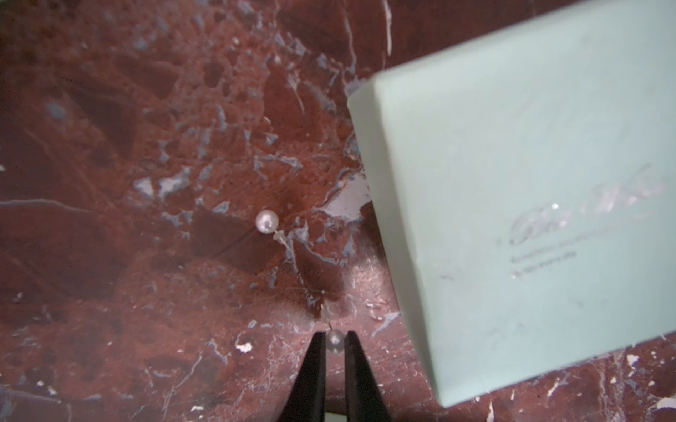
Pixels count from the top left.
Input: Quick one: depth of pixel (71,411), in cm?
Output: Roughly 10.8 cm
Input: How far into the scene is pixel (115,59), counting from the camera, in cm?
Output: Roughly 6.9 cm
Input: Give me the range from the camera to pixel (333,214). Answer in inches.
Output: Roughly 3.6 in
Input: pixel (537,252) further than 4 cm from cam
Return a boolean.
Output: True
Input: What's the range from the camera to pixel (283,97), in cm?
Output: Roughly 7.7 cm
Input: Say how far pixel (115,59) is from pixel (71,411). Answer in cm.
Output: Roughly 14.4 cm
